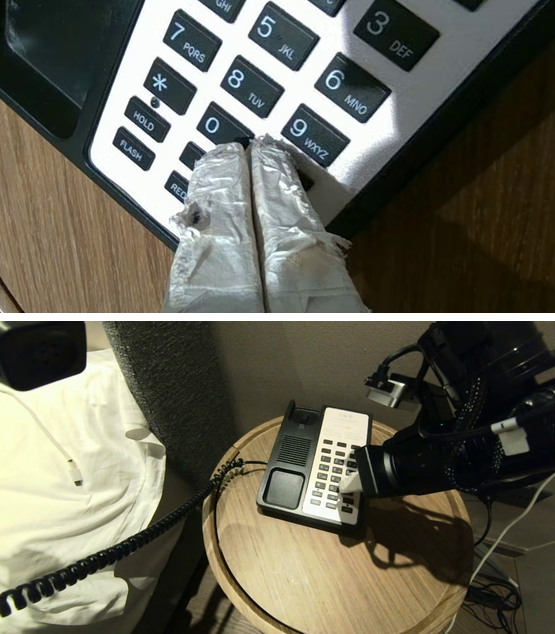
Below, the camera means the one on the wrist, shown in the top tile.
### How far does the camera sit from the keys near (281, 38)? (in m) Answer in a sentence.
The keys near (281, 38) appears at a camera distance of 0.111 m.

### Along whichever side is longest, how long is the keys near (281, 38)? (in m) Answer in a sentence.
Judging from the image, the keys near (281, 38) is about 0.015 m long.

